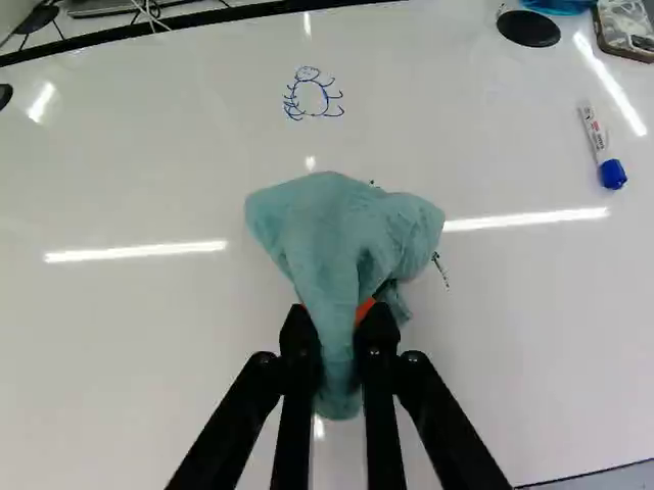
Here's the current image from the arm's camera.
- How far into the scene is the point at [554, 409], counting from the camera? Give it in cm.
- around 18.2 cm
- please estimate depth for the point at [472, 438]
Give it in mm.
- around 88 mm
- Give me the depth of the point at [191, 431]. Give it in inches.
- around 7.4 in
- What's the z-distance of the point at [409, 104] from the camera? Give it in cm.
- around 29.6 cm
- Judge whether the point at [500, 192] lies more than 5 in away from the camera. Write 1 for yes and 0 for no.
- 1
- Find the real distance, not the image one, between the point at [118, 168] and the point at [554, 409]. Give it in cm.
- around 48.9 cm
